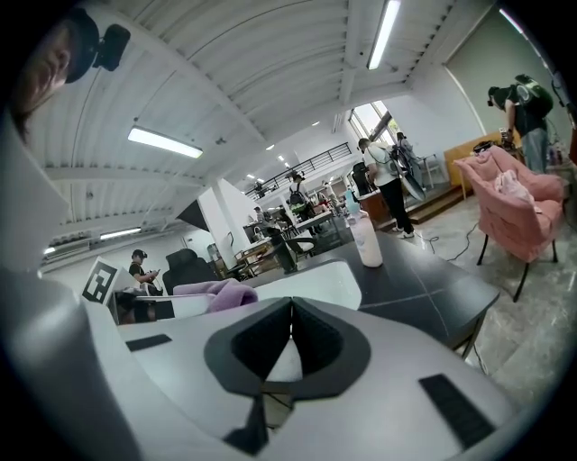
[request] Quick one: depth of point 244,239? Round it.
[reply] 11 feet
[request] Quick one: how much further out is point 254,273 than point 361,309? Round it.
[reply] 9 feet
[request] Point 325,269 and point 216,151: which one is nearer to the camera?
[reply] point 325,269
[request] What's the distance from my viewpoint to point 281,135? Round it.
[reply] 8 feet
